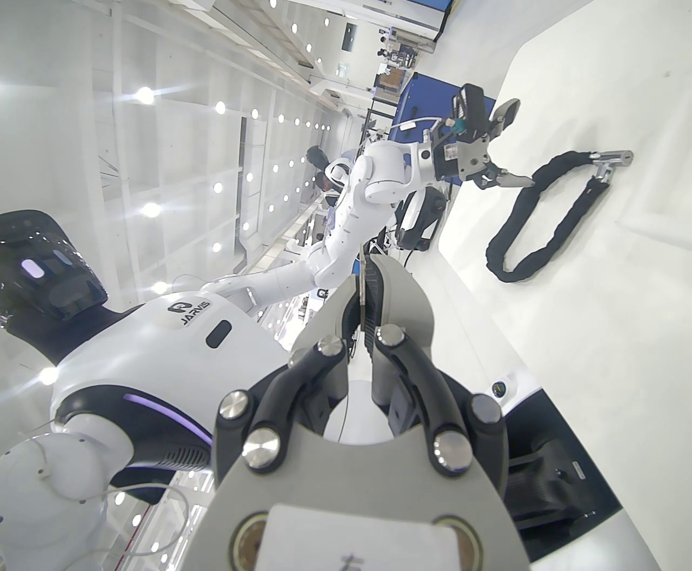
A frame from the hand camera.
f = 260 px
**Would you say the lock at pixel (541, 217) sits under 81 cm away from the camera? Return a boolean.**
True

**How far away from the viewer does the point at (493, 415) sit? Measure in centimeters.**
Roughly 6.6 cm from the viewpoint.

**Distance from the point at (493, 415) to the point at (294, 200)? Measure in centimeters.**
It's about 734.3 cm.

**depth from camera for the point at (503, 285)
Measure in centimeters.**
The point at (503, 285) sits about 48.1 cm away.

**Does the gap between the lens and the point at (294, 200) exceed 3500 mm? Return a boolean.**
True

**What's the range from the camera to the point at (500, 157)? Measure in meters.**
The camera is 0.625 m from the point at (500, 157).

